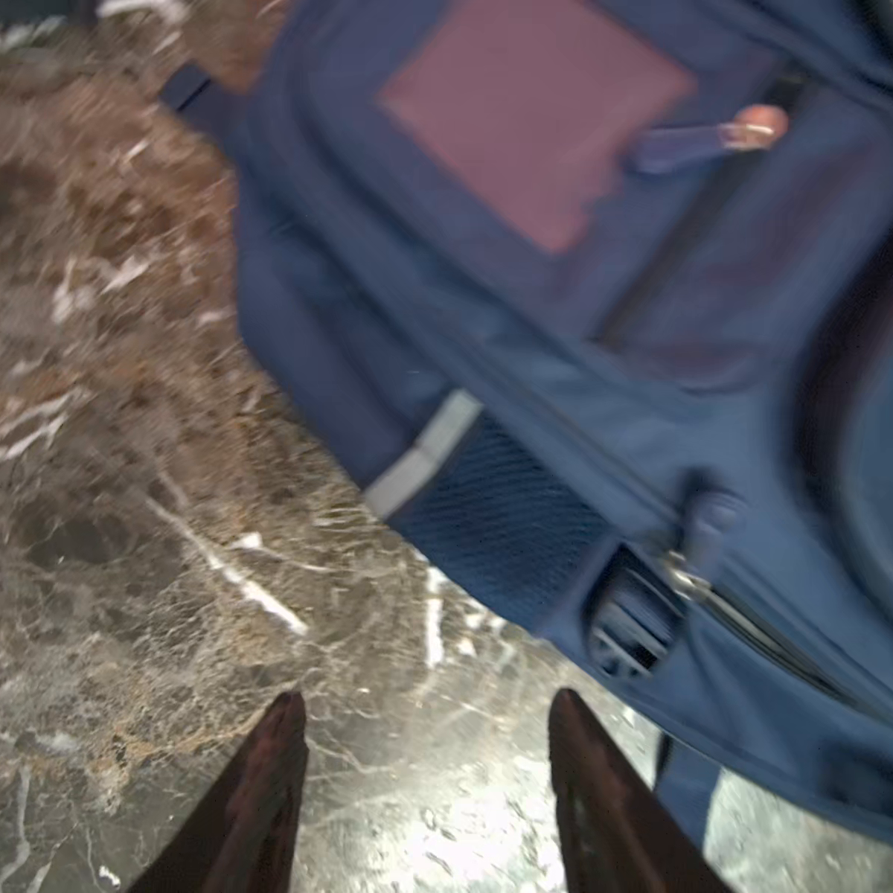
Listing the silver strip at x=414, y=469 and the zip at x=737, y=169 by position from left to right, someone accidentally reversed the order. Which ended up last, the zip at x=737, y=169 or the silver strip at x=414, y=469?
the silver strip
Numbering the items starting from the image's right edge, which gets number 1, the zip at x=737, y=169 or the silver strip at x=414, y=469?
the zip
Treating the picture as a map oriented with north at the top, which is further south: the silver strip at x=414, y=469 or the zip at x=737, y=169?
the silver strip
